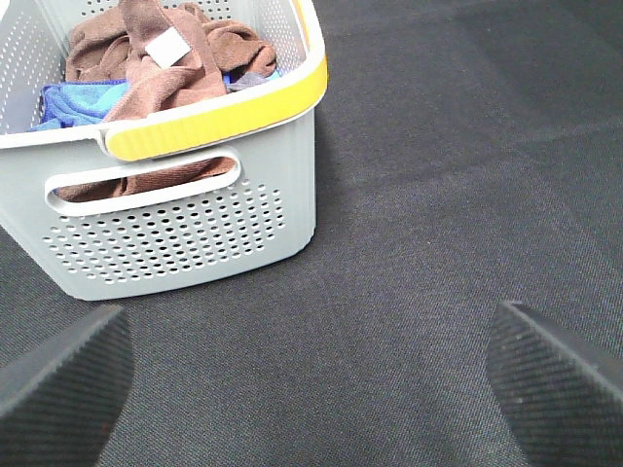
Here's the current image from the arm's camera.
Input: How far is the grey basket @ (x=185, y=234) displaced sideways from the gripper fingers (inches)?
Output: Around 3.5 in to the left.
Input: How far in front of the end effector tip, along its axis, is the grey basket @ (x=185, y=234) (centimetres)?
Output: Around 23.1 cm to go.
